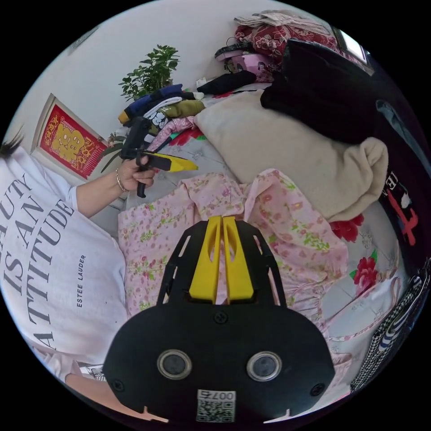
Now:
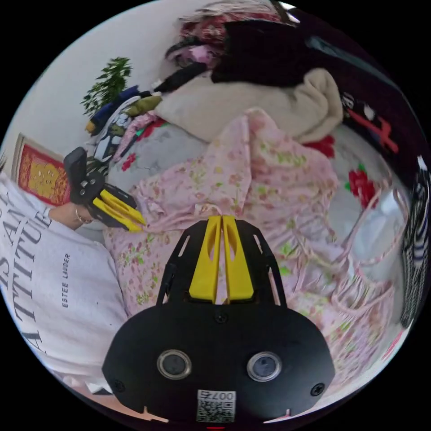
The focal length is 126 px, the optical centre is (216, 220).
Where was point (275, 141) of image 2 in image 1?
[308, 223]
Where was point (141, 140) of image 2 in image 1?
[174, 145]
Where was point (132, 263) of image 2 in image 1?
[143, 275]
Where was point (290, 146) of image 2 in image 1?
[321, 229]
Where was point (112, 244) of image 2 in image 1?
[125, 247]
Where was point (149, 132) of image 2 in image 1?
[184, 140]
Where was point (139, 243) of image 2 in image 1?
[153, 260]
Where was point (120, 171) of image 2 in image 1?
hidden
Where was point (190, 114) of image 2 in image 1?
[231, 140]
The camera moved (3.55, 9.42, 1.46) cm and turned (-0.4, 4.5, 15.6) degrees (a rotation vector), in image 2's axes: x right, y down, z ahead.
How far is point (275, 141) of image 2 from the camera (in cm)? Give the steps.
Same point in image 1: (308, 223)
Lens distortion: too large to triangulate
Depth ~ 17.9 cm
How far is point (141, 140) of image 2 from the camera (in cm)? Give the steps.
Same point in image 1: (174, 145)
Lens distortion: too large to triangulate
Depth ~ 43.2 cm
